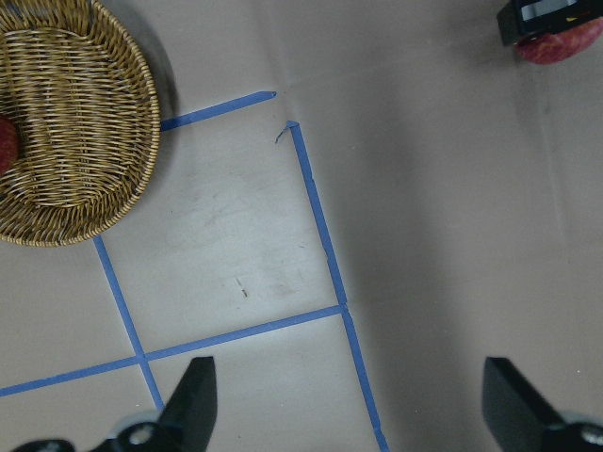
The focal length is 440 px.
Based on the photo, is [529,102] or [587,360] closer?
[529,102]

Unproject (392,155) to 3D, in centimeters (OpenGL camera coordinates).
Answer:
(8.7, 7.0, -43.9)

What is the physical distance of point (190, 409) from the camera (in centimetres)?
11.9

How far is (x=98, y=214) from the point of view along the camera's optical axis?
1.435ft

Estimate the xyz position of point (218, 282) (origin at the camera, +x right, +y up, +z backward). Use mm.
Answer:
(-94, -62, -469)

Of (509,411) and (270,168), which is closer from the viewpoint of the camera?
(509,411)

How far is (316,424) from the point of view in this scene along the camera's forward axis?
498 mm

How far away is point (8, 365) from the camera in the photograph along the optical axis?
0.494 meters

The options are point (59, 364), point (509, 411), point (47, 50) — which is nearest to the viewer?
point (509, 411)

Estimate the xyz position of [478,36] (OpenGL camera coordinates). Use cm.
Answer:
(16.5, 18.1, -41.5)

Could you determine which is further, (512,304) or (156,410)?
(156,410)

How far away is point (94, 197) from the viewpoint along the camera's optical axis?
451 mm

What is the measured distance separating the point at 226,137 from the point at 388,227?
19.0 centimetres

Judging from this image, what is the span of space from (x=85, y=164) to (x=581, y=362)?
568 mm

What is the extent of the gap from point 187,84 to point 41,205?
0.654 feet

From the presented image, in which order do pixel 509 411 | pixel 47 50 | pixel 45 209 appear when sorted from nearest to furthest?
1. pixel 509 411
2. pixel 47 50
3. pixel 45 209

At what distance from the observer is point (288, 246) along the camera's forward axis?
1.508ft

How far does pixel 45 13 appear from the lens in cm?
40.9

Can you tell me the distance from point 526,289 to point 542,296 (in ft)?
0.063

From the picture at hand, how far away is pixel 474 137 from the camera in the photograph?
1.420 feet

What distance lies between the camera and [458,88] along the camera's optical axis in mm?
425

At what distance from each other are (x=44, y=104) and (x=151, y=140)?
12.3 centimetres

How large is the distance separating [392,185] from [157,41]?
272 mm
